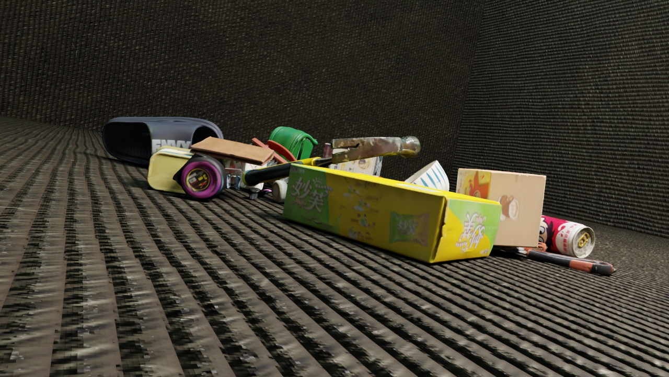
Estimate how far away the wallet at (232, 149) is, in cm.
68.6
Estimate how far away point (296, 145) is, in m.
0.992
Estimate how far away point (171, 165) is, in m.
0.638
